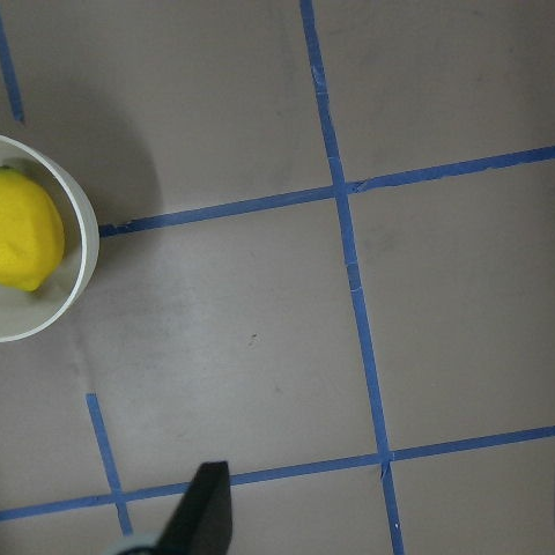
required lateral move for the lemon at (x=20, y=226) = Left.
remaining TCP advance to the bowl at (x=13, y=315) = 26.2 centimetres.
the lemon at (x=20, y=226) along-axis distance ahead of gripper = 24.1 centimetres.
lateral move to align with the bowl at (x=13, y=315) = Left 27.8 centimetres.
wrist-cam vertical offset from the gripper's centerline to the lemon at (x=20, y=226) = Up 6.9 centimetres.
